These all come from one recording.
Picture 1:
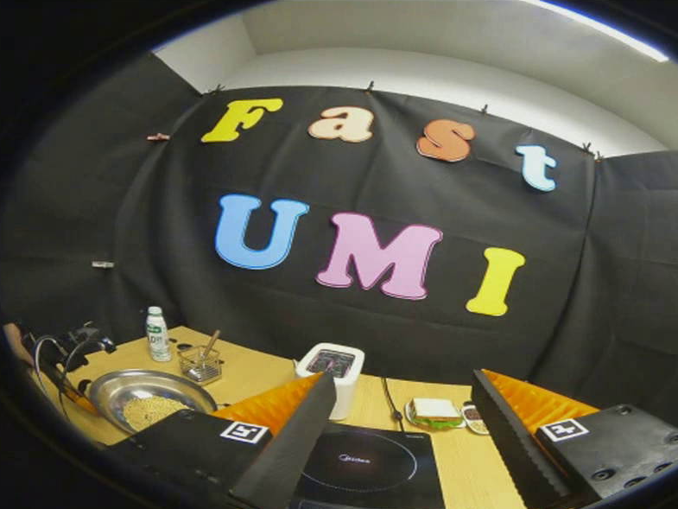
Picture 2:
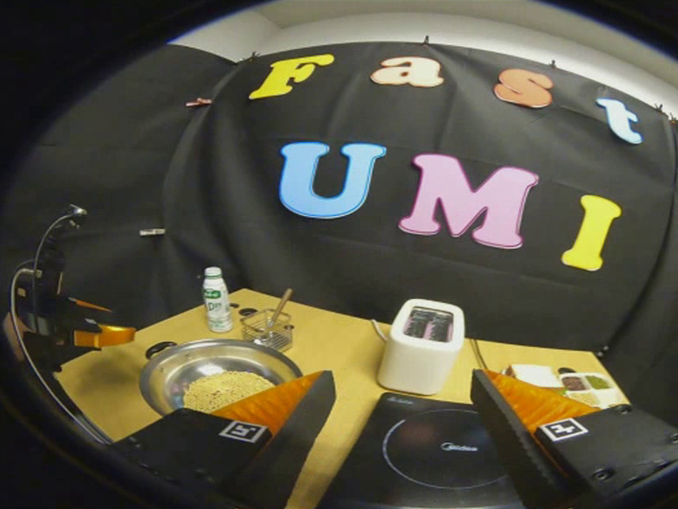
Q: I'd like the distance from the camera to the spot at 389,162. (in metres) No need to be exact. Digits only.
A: 0.73
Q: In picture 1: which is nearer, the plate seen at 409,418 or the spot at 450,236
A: plate seen at 409,418
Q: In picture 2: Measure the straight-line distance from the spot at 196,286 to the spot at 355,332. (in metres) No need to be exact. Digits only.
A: 0.70
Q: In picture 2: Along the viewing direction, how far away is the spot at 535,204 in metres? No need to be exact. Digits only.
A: 0.58
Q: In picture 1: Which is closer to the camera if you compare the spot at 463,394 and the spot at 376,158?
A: spot at 463,394
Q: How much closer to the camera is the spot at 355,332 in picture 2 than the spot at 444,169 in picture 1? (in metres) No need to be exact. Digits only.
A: 0.14
